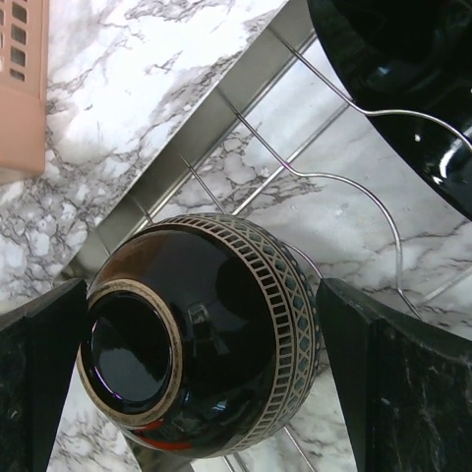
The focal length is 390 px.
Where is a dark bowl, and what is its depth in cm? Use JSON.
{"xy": [202, 344], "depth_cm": 13.4}
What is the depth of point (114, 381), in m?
0.145
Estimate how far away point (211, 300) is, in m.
0.140
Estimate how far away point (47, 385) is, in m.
0.112
